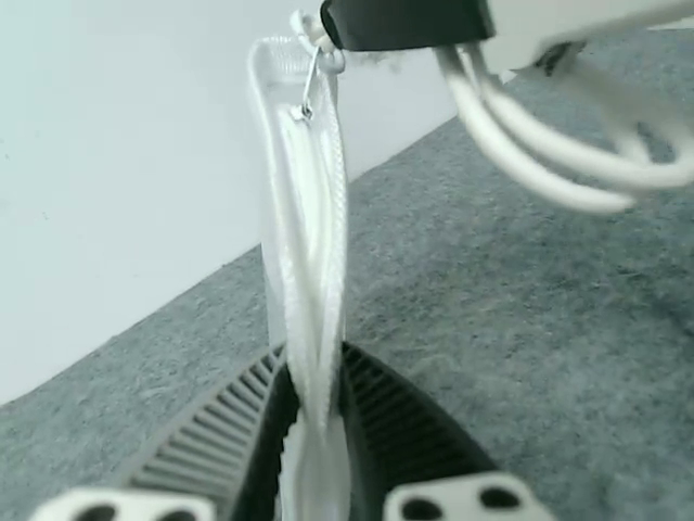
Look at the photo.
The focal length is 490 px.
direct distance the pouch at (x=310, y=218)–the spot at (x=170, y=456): 2.6 inches.
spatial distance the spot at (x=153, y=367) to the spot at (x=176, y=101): 8.9 inches.
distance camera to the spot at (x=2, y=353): 16.9 inches.
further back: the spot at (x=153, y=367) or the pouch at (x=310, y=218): The spot at (x=153, y=367).
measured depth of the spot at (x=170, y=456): 3.4 inches.
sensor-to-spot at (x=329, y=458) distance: 4.7 inches.
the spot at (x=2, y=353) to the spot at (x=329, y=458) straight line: 17.0 inches.
